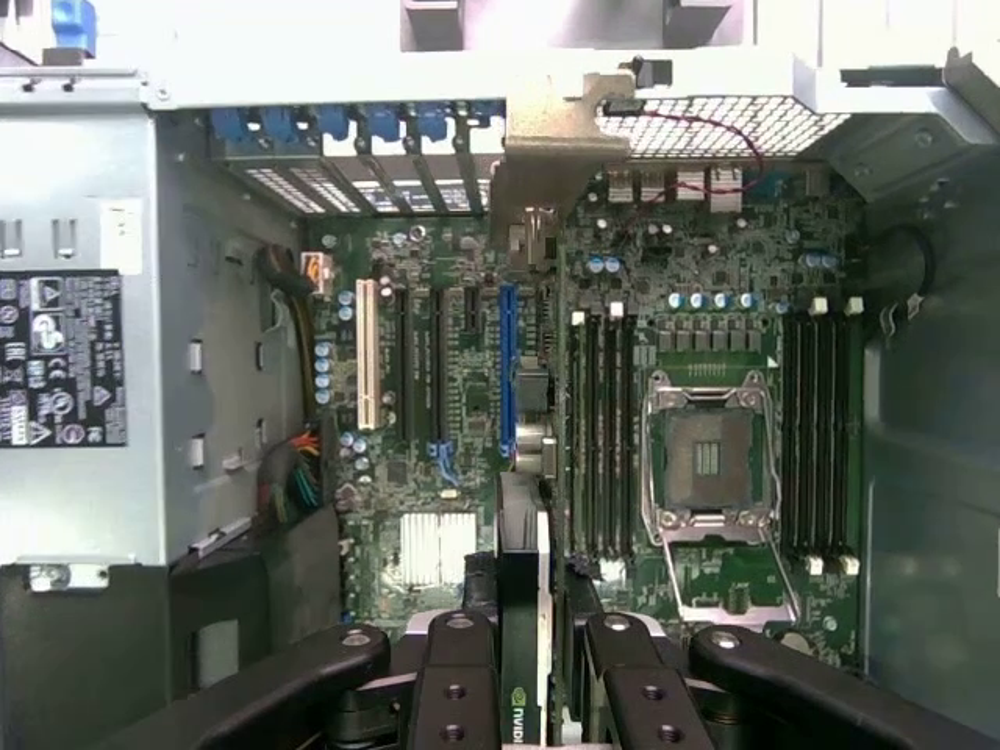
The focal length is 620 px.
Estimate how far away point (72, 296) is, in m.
0.220
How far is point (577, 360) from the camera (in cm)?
35.9
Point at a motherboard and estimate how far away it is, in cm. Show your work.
Pixel: (682, 347)
Edge pixels: (333, 424), (860, 419)
Apparent size = √((860 - 333)² + (424 - 419)²) = 527 px
Physical size ≈ 30.9 cm
Distance = focal length · physical size / apparent size = 620 · 30.9 / 527 = 36.4 cm
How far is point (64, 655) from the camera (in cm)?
22.3
